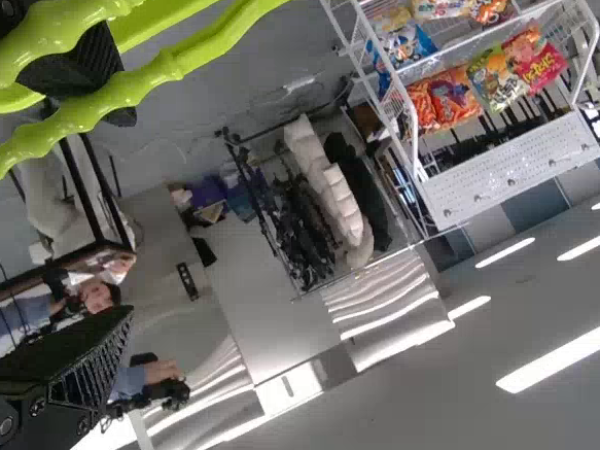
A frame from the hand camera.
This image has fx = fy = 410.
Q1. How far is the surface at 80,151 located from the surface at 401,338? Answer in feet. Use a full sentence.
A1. As the crow flies, the surface at 80,151 to the surface at 401,338 is 10.0 ft.

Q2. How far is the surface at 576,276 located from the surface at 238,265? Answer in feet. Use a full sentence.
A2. As the crow flies, the surface at 576,276 to the surface at 238,265 is 12.8 ft.

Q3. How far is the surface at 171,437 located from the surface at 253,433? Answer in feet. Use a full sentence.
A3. As the crow flies, the surface at 171,437 to the surface at 253,433 is 2.5 ft.

